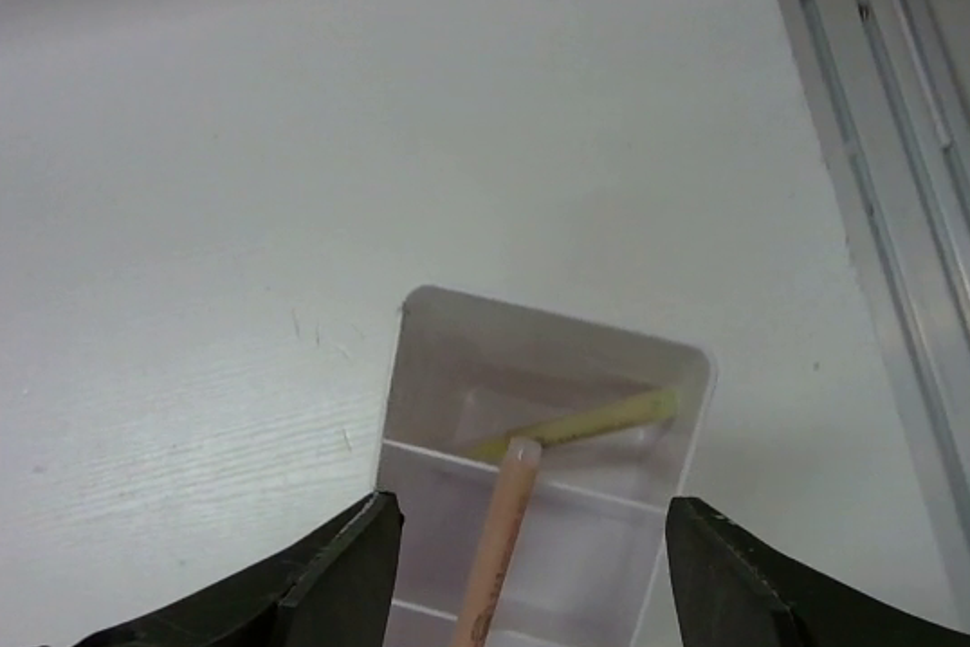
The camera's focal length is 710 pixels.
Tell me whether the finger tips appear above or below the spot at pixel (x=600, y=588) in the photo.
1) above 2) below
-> 1) above
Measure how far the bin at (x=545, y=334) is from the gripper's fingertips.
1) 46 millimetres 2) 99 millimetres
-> 2) 99 millimetres
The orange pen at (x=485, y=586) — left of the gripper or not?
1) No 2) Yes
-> 2) Yes
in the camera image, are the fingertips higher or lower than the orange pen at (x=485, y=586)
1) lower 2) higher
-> 2) higher
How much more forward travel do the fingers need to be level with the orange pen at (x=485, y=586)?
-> 24 millimetres
